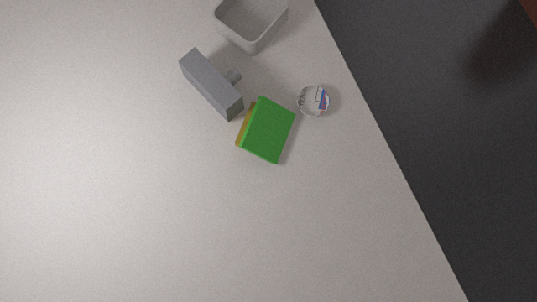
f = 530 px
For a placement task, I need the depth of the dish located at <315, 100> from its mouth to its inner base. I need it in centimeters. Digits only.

1.4

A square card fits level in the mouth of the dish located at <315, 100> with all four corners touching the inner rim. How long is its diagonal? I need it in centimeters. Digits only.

7.3

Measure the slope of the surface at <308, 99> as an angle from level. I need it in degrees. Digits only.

0

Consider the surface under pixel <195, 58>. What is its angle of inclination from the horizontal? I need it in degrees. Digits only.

0

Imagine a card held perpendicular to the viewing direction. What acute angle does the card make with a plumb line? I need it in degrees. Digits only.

76

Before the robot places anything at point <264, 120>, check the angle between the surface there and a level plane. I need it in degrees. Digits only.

29

